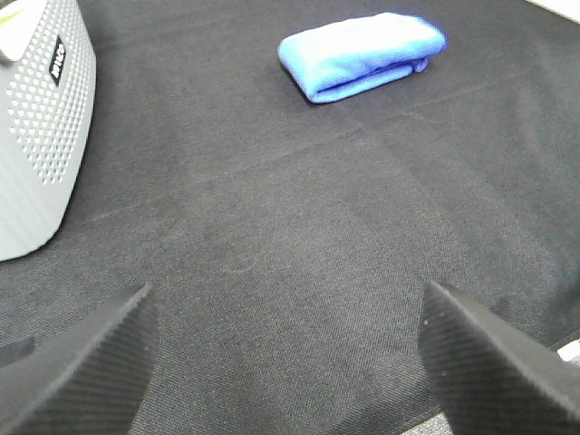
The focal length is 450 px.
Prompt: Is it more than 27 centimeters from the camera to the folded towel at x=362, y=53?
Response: yep

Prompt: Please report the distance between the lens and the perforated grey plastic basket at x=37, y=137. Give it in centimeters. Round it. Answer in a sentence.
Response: The perforated grey plastic basket at x=37, y=137 lies at roughly 39 centimeters from the camera.

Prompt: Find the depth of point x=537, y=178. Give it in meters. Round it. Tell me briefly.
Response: Point x=537, y=178 has a depth from the camera of 0.47 meters.

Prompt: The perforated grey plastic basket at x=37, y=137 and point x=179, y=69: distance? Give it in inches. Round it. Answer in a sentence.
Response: The segment joining the perforated grey plastic basket at x=37, y=137 and point x=179, y=69 has a length of 10 inches.

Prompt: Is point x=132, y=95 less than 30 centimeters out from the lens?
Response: nope

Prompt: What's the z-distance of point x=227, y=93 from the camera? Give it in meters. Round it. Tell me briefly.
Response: The camera is separated from point x=227, y=93 by 0.56 meters.

